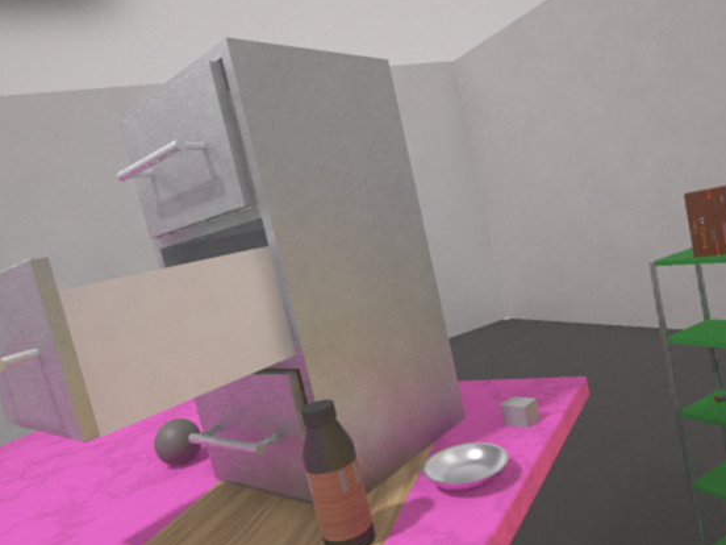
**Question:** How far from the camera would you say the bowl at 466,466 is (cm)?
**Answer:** Around 57.1 centimeters.

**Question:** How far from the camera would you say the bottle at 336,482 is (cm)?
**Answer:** Around 46.2 centimeters.

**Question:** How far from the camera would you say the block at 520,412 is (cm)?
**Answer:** Around 64.2 centimeters.

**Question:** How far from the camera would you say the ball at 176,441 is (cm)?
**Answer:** Around 76.7 centimeters.

